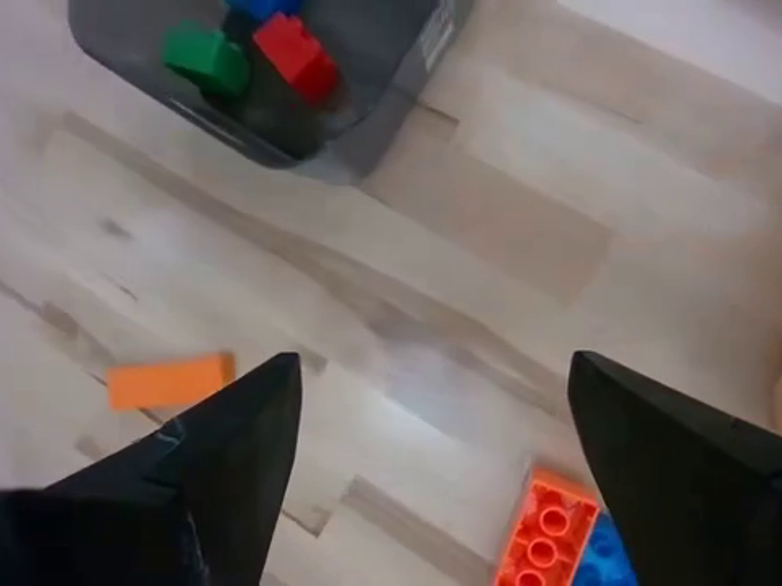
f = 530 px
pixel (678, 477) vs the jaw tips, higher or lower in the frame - lower
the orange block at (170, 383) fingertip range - 233 millimeters
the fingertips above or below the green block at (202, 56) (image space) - below
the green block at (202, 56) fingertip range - 234 millimeters
